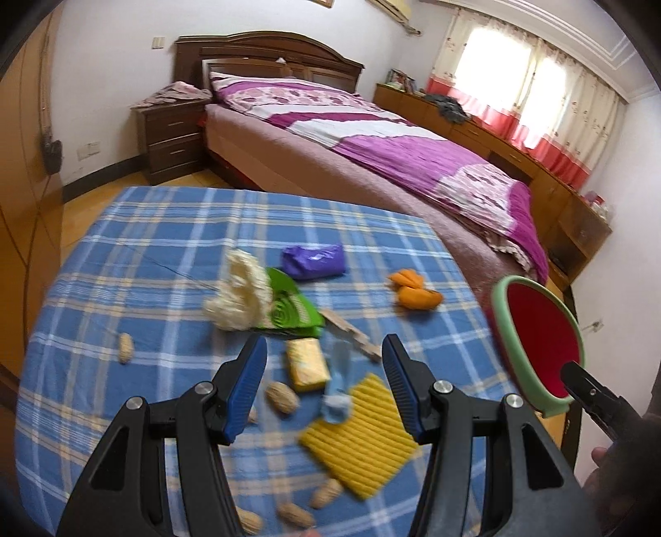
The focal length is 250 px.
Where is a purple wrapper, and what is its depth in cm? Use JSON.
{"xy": [313, 260], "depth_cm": 27.6}
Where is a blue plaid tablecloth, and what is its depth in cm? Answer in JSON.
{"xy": [136, 231], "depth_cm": 26.5}
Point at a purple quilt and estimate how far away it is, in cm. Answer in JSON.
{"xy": [372, 123], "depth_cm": 139.6}
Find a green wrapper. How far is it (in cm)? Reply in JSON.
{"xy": [288, 310], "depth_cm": 24.1}
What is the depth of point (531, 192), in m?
2.058
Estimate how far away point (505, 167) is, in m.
2.216
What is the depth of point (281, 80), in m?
1.574
